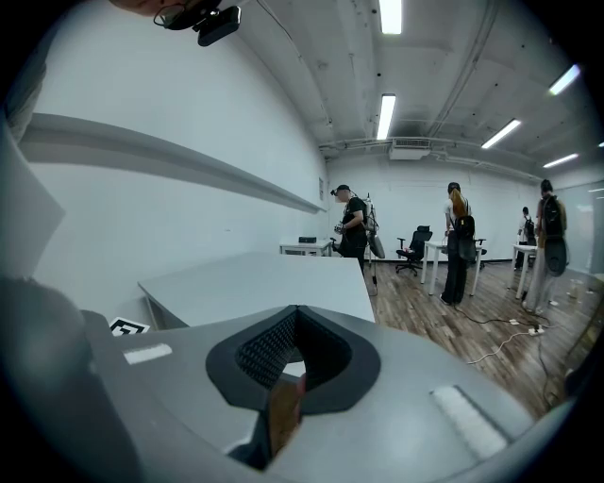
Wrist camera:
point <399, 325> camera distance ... 115.0cm.
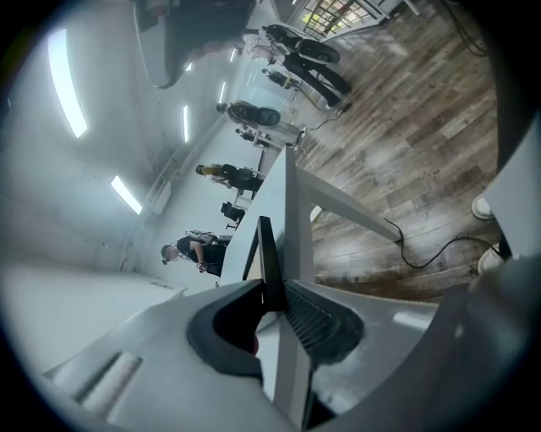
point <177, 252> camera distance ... 142.2cm.
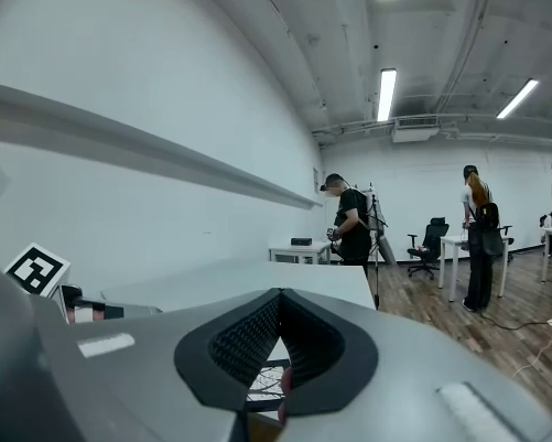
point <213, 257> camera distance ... 115.8cm.
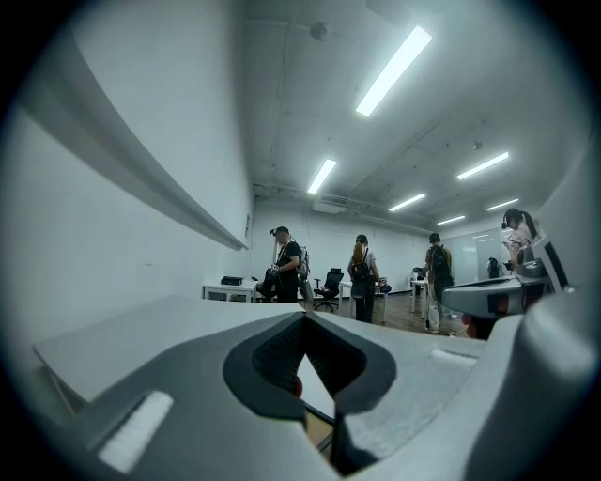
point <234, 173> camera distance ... 168.3cm.
